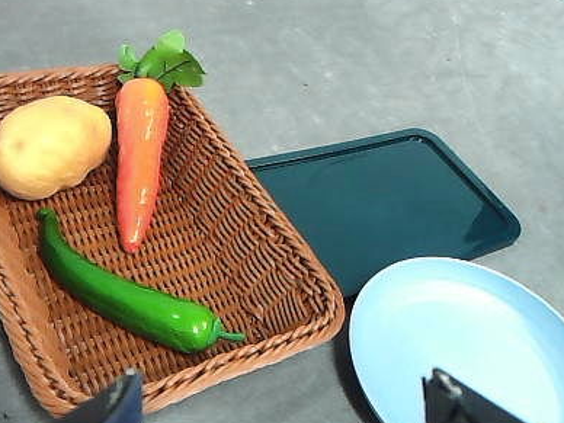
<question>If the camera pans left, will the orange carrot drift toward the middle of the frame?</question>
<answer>yes</answer>
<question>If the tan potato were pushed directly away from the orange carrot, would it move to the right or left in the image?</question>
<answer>left</answer>
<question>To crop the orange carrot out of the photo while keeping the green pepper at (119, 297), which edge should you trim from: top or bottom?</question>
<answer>top</answer>
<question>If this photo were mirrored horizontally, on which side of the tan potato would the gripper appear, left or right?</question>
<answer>left</answer>
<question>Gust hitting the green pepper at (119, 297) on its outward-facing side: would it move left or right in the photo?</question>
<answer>right</answer>
